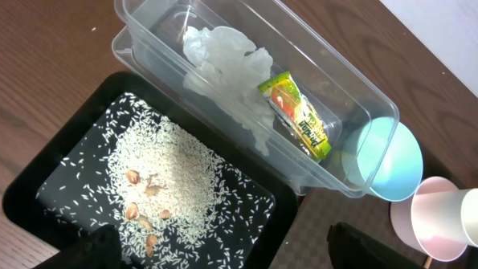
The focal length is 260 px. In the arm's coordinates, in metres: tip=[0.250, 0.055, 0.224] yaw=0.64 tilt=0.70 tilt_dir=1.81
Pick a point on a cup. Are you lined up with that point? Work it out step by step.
Cup: pixel (439, 247)
Where the gripper would land, going straight down: (162, 206)
Error right in the picture: about 0.396 m
Error up in the picture: about -0.061 m
Picture right, in the arm's axes = (cos(yaw), sin(yaw)) = (cos(0.64), sin(0.64)) = (0.802, 0.597)
Picture up, in the arm's axes = (-sin(yaw), cos(yaw)) = (-0.597, 0.802)
Move = error right * picture right + error up * picture up = 0.396 * (0.802, 0.597) + (-0.061) * (-0.597, 0.802) = (0.354, 0.187) m
Target = tip + move = (0.250, 0.055) + (0.354, 0.187) = (0.604, 0.242) m
Length of the move = sqrt(0.354^2 + 0.187^2) = 0.400 m
Lined up (within 0.02 m)? 0.400 >= 0.02, so no
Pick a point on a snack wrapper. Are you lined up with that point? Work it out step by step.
Snack wrapper: pixel (289, 103)
Where the gripper would land, going straight down: (162, 206)
Error right in the picture: about 0.163 m
Error up in the picture: about 0.137 m
Picture right, in the arm's axes = (cos(yaw), sin(yaw)) = (cos(0.64), sin(0.64)) = (0.802, 0.597)
Picture up, in the arm's axes = (-sin(yaw), cos(yaw)) = (-0.597, 0.802)
Move = error right * picture right + error up * picture up = 0.163 * (0.802, 0.597) + 0.137 * (-0.597, 0.802) = (0.049, 0.207) m
Target = tip + move = (0.250, 0.055) + (0.049, 0.207) = (0.299, 0.262) m
Length of the move = sqrt(0.049^2 + 0.207^2) = 0.213 m
Lined up (within 0.02 m)? 0.213 >= 0.02, so no
